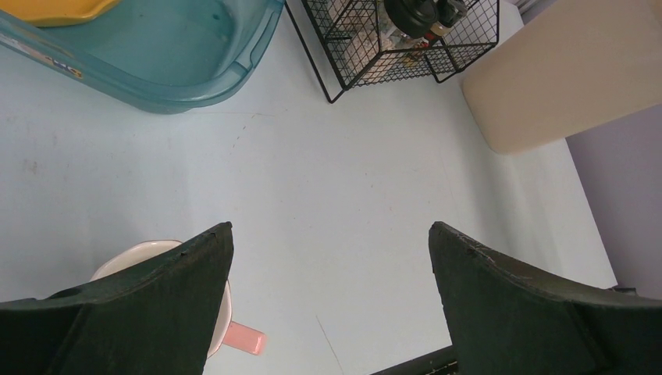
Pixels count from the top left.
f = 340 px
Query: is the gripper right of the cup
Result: yes
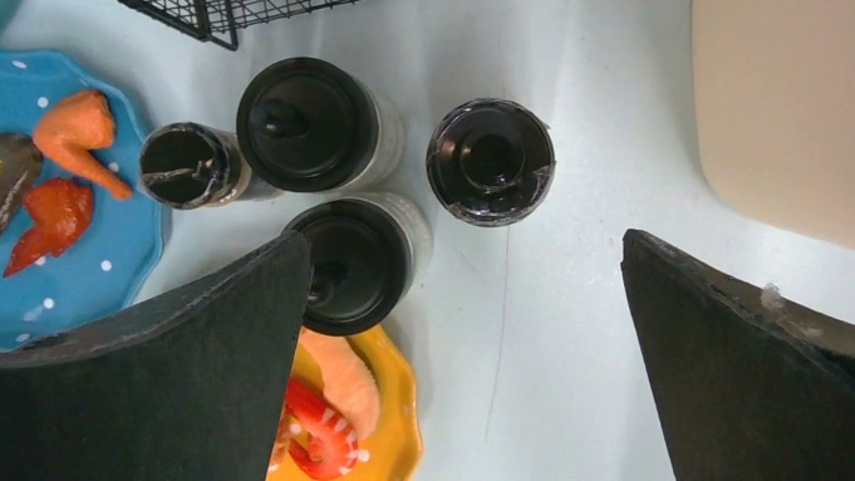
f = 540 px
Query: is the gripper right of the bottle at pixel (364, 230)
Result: yes
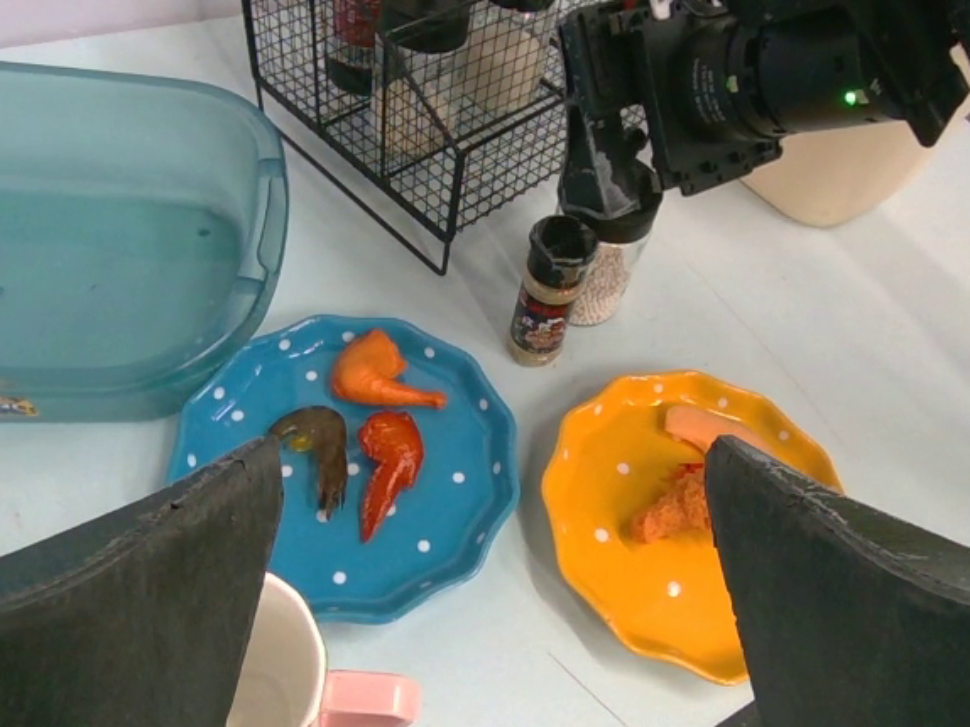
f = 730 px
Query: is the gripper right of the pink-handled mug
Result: yes
